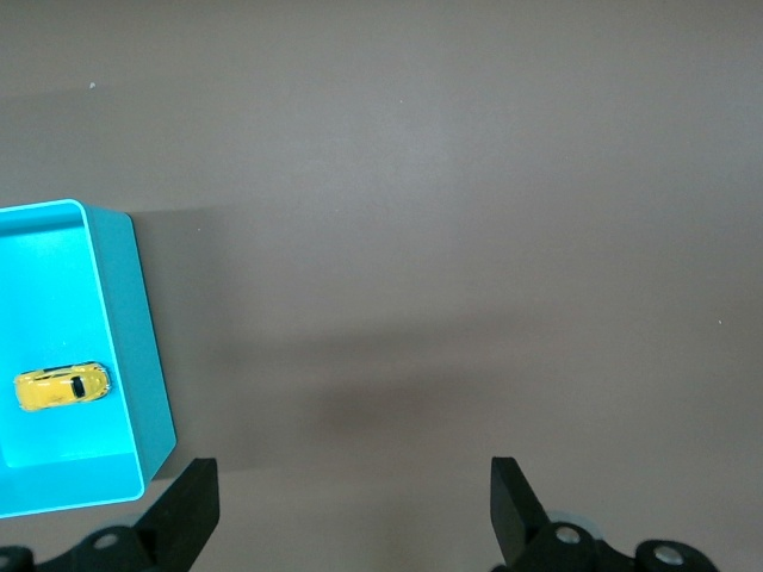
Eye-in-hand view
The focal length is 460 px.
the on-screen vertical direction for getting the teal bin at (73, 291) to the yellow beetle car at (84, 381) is down
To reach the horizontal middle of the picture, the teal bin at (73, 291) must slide right.
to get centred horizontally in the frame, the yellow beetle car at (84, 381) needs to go right.
